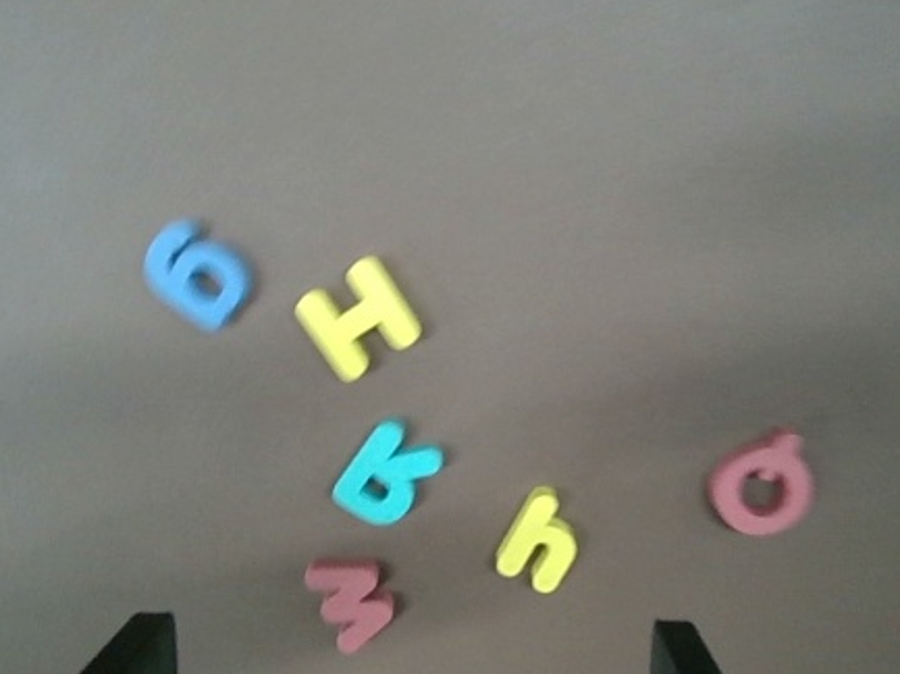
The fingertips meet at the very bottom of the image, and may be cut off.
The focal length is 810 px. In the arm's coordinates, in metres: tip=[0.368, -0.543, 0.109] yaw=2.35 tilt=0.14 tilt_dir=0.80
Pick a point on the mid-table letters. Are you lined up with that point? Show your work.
Mid-table letters: at (375, 473)
Going straight down, the gripper lands at: (433, 463)
Error right in the image ≈ -0.020 m
Error up in the image ≈ -0.003 m
Image right, in the arm's axes = (cos(yaw), sin(yaw)) = (cos(2.35), sin(2.35)) = (-0.703, 0.711)
Image up, in the arm's axes = (-sin(yaw), cos(yaw)) = (-0.711, -0.703)
Move = error right × image right + error up × image up = -0.020 × (-0.703, 0.711) + (-0.003) × (-0.711, -0.703) = (0.016, -0.012) m
Target = tip + move = (0.368, -0.543) + (0.016, -0.012) = (0.384, -0.555) m
Distance to move = √(0.016² + (-0.012)²) = 0.02000 m
Lined up (within 0.02 m)? 0.02000 ≥ 0.02, so no
